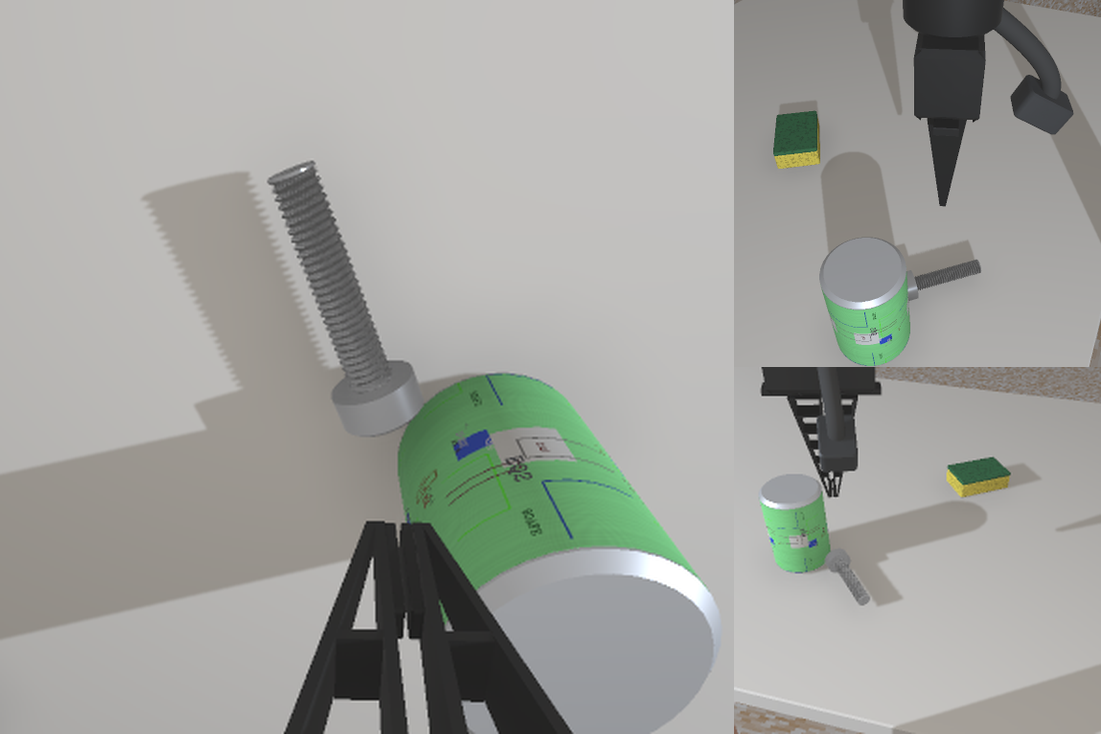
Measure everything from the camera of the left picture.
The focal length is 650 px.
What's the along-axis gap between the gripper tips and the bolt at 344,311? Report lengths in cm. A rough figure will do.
12 cm.

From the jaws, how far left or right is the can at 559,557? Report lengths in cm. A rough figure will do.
4 cm to the right, approximately.

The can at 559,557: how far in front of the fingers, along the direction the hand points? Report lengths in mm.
Still 34 mm.

